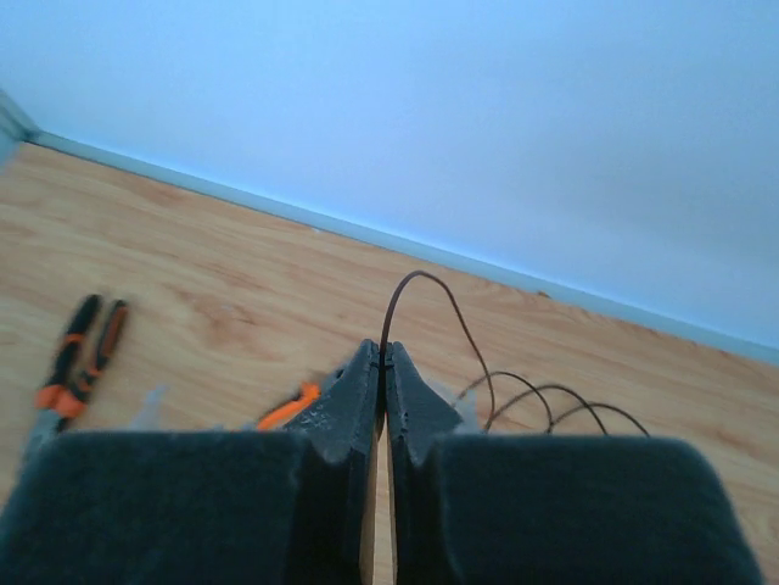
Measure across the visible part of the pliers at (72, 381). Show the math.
Actual size ≈ 4.9 cm
Edges: (51, 372), (91, 390)
Size in the image = √((91 - 51)² + (390 - 372)²) = 44 px
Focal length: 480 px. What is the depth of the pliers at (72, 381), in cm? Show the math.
Distance from the camera = focal length × actual size / size in the image = 480 × 4.9 / 44 = 53.5 cm
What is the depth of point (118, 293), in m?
0.562
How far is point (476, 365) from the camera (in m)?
0.494
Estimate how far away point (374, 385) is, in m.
0.106
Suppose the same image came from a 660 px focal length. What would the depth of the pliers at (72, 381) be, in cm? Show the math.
Distance from the camera = focal length × actual size / size in the image = 660 × 4.9 / 44 = 73.5 cm
